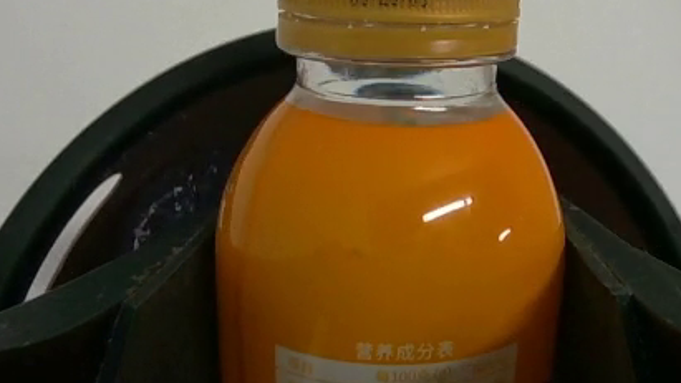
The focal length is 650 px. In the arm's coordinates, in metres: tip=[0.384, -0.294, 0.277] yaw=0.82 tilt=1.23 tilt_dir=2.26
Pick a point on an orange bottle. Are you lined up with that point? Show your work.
Orange bottle: pixel (393, 236)
Spot straight below the gripper: (394, 209)
Gap right in the picture ≈ -0.017 m
Gap up in the picture ≈ -0.016 m
Picture right, in the arm's axes = (cos(yaw), sin(yaw)) = (cos(0.82), sin(0.82)) = (0.682, 0.731)
Picture up, in the arm's axes = (-sin(yaw), cos(yaw)) = (-0.731, 0.682)
Move = gap right × picture right + gap up × picture up = -0.017 × (0.682, 0.731) + (-0.016) × (-0.731, 0.682) = (0.000, -0.023) m
Target = tip + move = (0.384, -0.294) + (0.000, -0.023) = (0.384, -0.317) m
Length of the move = √(0.000² + (-0.023)²) = 0.023 m
Lined up (within 0.02 m)? 0.023 ≥ 0.02, so no
